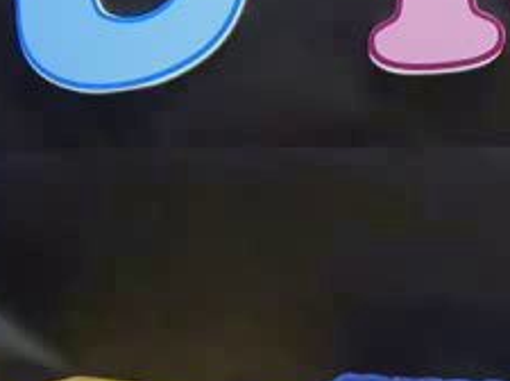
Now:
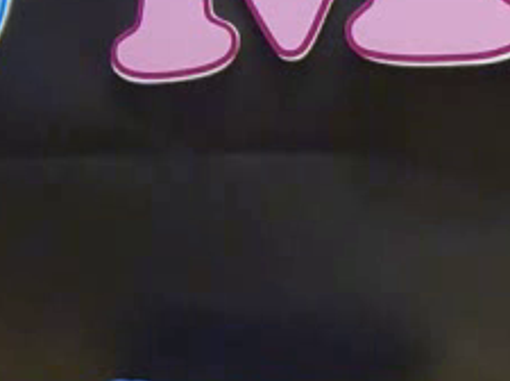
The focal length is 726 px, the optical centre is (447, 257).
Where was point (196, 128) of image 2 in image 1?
[449, 120]
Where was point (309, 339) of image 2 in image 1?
out of view
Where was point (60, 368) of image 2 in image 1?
[287, 362]
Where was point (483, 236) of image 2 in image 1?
out of view
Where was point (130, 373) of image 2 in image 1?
[357, 366]
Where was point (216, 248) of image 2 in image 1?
[473, 240]
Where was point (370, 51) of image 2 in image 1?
out of view
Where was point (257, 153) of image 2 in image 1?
out of view
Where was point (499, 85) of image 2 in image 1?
out of view
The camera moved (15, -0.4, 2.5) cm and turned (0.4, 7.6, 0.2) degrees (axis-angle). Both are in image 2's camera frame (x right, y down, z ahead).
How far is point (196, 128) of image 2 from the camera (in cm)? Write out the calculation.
Same point in image 1: (449, 120)
Lens distortion: too large to triangulate
Depth by eye ≈ 62.3 cm
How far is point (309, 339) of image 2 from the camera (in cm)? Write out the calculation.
Same point in image 1: out of view, so can't triangulate
Depth by eye ≈ 67.9 cm
